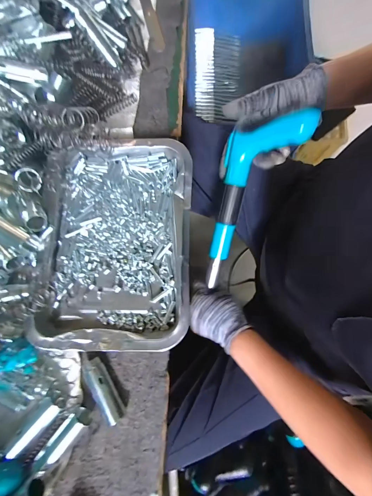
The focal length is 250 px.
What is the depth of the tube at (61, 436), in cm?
26.7
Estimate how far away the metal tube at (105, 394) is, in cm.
27.6
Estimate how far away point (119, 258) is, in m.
0.28
